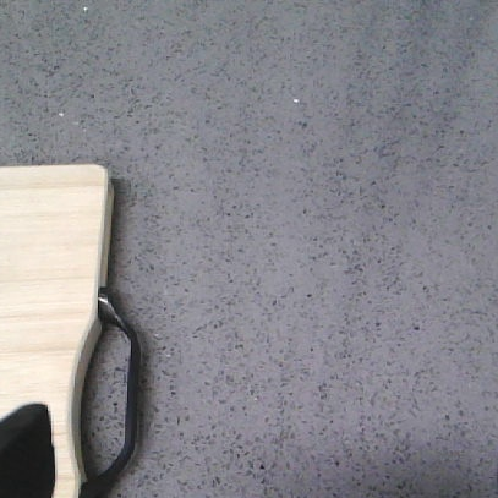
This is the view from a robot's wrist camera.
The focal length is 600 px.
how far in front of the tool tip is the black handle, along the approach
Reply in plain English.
I'd say 0.112 m.

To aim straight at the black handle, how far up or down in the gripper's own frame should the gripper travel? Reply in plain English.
0.102 m down relative to the gripper axis.

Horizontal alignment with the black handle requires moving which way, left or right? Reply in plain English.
left

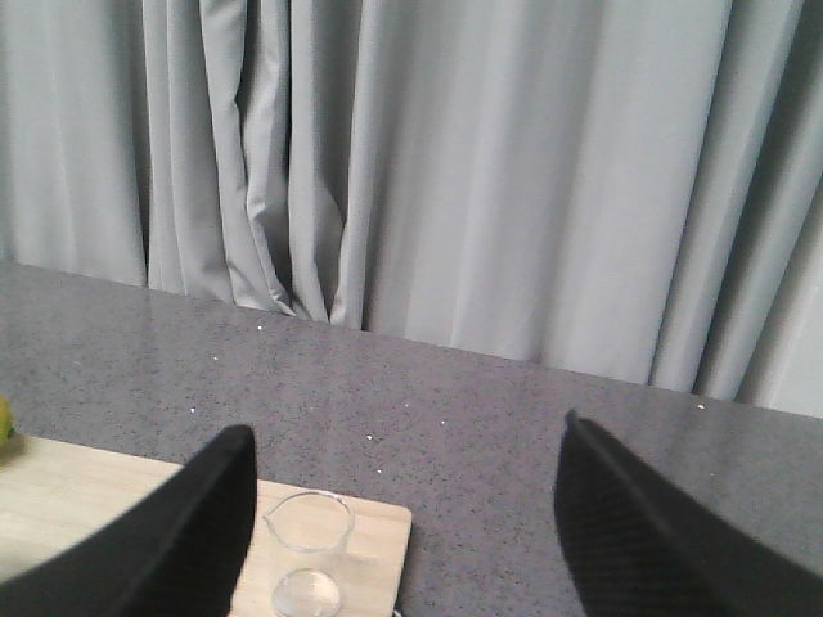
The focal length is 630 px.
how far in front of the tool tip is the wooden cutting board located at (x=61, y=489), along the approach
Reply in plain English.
I'd say 0.271 m.

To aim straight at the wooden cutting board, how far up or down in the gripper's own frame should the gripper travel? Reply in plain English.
0.211 m down relative to the gripper axis.

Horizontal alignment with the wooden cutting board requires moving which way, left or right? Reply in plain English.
left

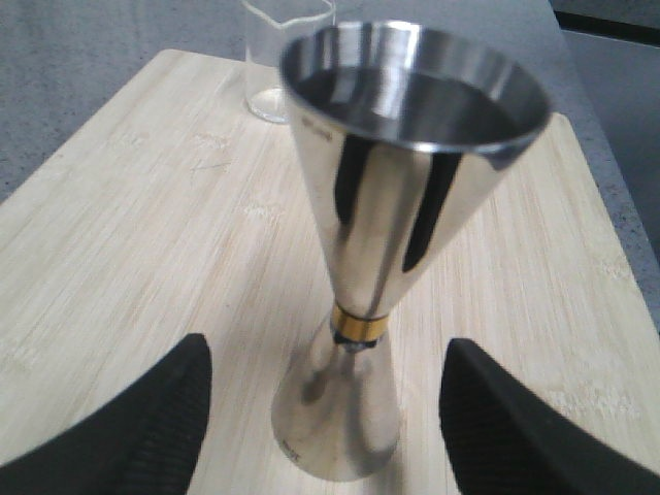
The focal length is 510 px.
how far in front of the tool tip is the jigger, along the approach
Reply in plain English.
I'd say 0.005 m.

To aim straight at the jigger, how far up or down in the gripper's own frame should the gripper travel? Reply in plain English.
0.057 m up relative to the gripper axis.

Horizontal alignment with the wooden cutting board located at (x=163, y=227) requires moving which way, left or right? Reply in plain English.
left

